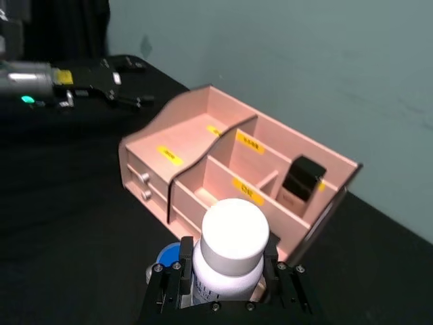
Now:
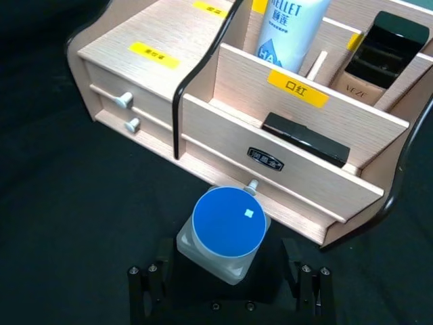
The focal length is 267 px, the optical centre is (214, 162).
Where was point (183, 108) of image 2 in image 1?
[174, 190]
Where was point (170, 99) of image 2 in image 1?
[167, 183]
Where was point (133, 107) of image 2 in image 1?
[149, 184]
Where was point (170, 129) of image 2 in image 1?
[166, 202]
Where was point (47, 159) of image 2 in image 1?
[86, 205]
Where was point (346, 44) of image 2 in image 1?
[287, 169]
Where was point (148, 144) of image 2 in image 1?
[153, 210]
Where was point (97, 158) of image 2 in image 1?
[117, 211]
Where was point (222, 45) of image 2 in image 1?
[208, 156]
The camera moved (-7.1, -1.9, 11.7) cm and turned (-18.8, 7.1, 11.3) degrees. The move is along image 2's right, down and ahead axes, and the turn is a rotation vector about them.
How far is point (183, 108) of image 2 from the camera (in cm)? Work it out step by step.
Same point in image 1: (174, 190)
Lens distortion: small
Without the rotation = (174, 190) rotated by (18.8, -7.1, -11.3) degrees = (136, 112)
Disparity in x = 136 - 183 = -47 px
Pixels from centre = 136 - 214 = -78 px
Depth = (focal length * move right - pixels from centre * move ahead) / disparity = (267 * (-7.1) - (-78) * 11.7) / (-47) = (-1895.7 - (-912.6)) / (-47) = -983.1 / (-47) = 20.9 cm
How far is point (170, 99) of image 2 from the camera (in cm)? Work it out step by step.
Same point in image 1: (167, 183)
Lens distortion: small
Without the rotation = (167, 183) rotated by (18.8, -7.1, -11.3) degrees = (127, 107)
Disparity in x = 127 - 170 = -43 px
Pixels from centre = 127 - 214 = -87 px
Depth = (focal length * move right - pixels from centre * move ahead) / disparity = (267 * (-7.1) - (-87) * 11.7) / (-43) = (-1895.7 - (-1017.9)) / (-43) = -877.8 / (-43) = 20.4 cm
